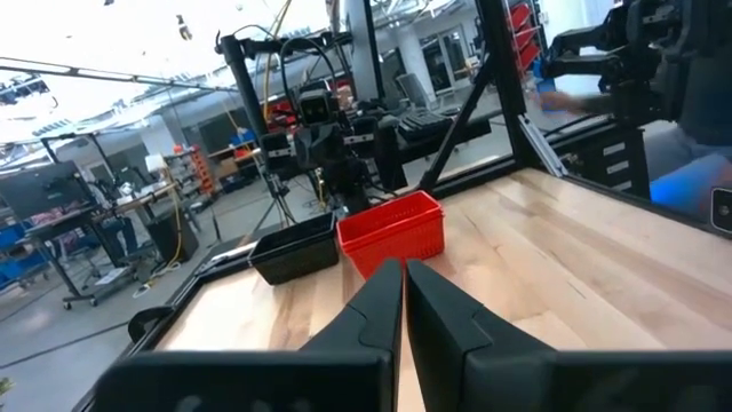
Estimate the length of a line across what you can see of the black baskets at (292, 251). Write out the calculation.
True size ≈ 14.5 cm
Edge pixels: (254, 266), (335, 236)
Apparent size = sqrt((335 - 254)^2 + (266 - 236)^2) = 86 px
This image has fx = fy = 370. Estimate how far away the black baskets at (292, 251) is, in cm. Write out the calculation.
Distance from the camera = focal length * true size / apparent size = 370 * 14.5 / 86 = 62.4 cm
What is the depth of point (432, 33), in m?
4.018
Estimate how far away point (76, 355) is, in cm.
298.7
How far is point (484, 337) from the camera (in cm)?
6.2
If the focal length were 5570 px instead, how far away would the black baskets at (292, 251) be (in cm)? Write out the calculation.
Distance from the camera = focal length * true size / apparent size = 5570 * 14.5 / 86 = 939.1 cm
